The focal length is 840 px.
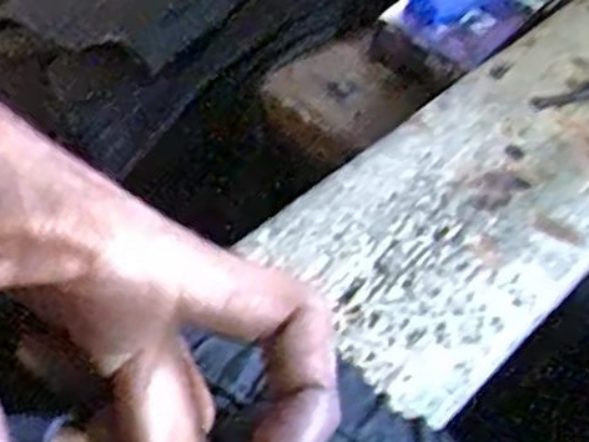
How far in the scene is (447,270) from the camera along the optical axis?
0.297m

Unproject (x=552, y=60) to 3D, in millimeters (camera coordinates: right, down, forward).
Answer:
(115, -71, 380)

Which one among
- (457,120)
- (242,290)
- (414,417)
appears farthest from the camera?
(457,120)

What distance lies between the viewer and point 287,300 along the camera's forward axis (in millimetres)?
193

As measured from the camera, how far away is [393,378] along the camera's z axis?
268 mm

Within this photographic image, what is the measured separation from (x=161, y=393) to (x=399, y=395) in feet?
0.310

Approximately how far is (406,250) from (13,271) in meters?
0.157

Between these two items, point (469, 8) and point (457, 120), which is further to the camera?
point (469, 8)

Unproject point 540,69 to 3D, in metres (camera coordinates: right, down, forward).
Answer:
(0.109, -0.067, 0.374)

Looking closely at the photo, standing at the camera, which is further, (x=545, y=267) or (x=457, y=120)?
(x=457, y=120)

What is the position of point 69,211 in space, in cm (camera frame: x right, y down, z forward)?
(-4.8, -0.2, 18.0)

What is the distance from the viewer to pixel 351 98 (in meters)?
0.386

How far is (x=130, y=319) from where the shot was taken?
0.616 feet

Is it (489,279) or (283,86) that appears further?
(283,86)

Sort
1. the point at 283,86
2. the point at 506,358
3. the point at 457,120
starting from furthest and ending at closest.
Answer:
the point at 283,86 > the point at 457,120 > the point at 506,358

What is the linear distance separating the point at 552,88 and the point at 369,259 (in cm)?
13.1

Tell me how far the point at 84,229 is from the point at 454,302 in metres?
0.150

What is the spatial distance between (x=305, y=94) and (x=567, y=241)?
0.451 ft

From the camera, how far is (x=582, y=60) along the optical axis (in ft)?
1.252

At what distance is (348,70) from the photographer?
1.306ft

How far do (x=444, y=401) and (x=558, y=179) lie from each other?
0.113 metres

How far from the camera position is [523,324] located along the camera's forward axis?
0.290 metres

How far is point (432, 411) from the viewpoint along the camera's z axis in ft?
0.860
